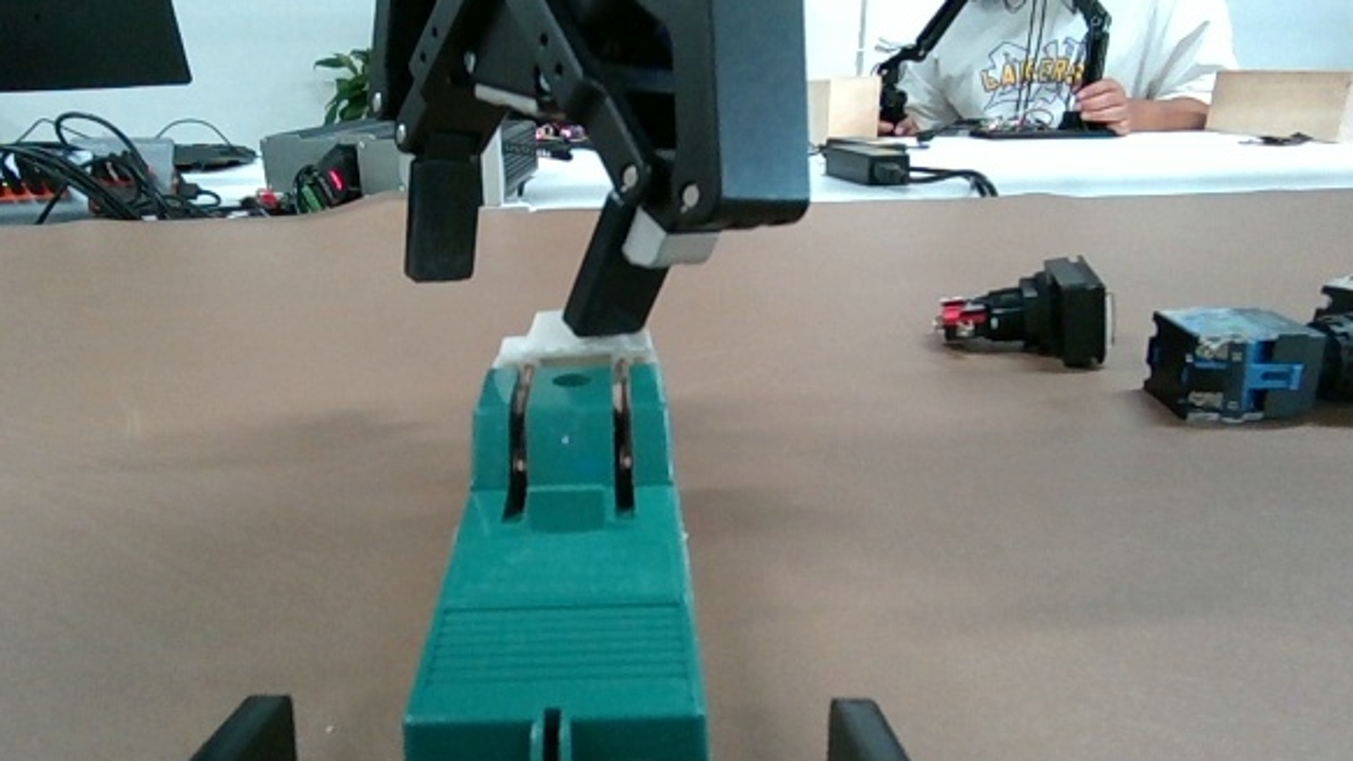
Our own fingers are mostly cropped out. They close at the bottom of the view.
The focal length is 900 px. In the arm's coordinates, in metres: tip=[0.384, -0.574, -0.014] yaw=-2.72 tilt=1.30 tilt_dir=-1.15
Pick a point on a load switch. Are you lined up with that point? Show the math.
Load switch: at (558, 660)
Where the gripper would land if lowered vertically: (561, 749)
Error right in the image ≈ 0.002 m
Error up in the image ≈ -0.017 m, ignoring height (the point only appears above the landing spot because of the viewpoint)
Image right, in the arm's axes = (cos(yaw), sin(yaw)) = (cos(-2.72), sin(-2.72)) = (-0.912, -0.409)
Image up, in the arm's axes = (-sin(yaw), cos(yaw)) = (0.409, -0.912)
Move = error right × image right + error up × image up = 0.002 × (-0.912, -0.409) + (-0.017) × (0.409, -0.912) = (-0.009, 0.015) m
Goal = tip + move = (0.384, -0.574) + (-0.009, 0.015) = (0.375, -0.559) m
Length of the move = √((-0.009)² + 0.015²) = 0.017 m
Lined up (within 0.02 m)? 0.017 < 0.02, so yes
